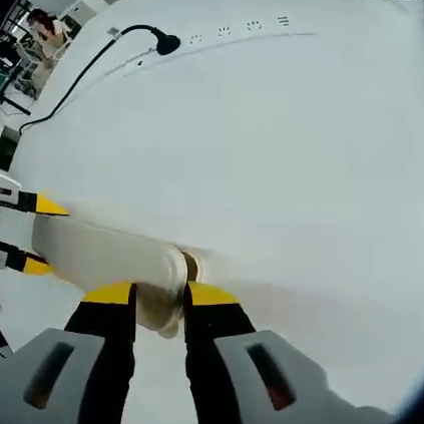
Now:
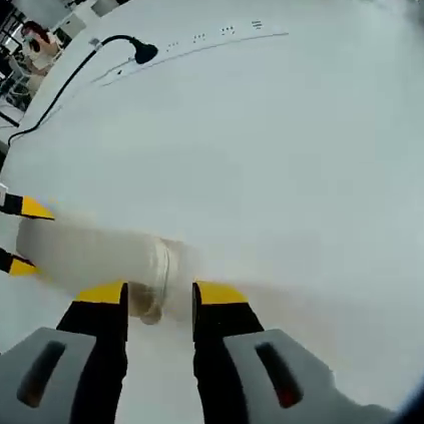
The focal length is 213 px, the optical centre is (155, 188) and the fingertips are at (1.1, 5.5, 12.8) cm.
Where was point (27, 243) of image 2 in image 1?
[42, 240]
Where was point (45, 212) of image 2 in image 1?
[60, 208]
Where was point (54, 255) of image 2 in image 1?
[71, 253]
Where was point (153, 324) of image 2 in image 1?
[163, 324]
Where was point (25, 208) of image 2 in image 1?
[40, 206]
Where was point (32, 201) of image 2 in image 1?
[47, 199]
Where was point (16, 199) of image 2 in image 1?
[30, 197]
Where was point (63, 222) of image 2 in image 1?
[79, 217]
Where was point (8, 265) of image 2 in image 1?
[22, 263]
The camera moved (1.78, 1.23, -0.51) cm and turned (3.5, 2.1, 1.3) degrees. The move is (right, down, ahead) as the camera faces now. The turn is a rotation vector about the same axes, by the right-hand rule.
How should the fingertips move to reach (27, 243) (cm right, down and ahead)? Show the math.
In image 1: (42, 240)
Lens distortion: too large to triangulate
Estimated depth: about 24.1 cm
Right of the camera: about -17.2 cm
Down from the camera: about 7.3 cm
Offset = (right, down, depth) - fingertips = (-17.2, 7.3, 24.1) - (1.1, 5.5, 12.8) = (-18.3, 1.8, 11.3) cm
Would the fingertips close on that exact spot? no
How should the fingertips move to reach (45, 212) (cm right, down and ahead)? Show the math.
In image 1: (60, 208)
Lens distortion: significant, but it mostly cancels in the depth
Without the rotation = (60, 208) rotated by (-3.5, -2.1, -1.3) degrees = (50, 224)
Parallax in y = 224 - 212 = 12 px
Pixels from centre = 224 - 188 = 36 px
Depth = (focal length * move down - pixels from centre * move ahead) / parallax = (213 * 1.23 - 36 * (-0.51)) / 12 = (261.99 - (-18.36)) / 12 = 280.35 / 12 = 23.4 cm
Right of the camera: about -13.5 cm
Down from the camera: about 2.8 cm
Offset = (right, down, depth) - fingertips = (-13.5, 2.8, 23.4) - (1.1, 5.5, 12.8) = (-14.6, -2.7, 10.6) cm
Would the fingertips close on that exact spot? no
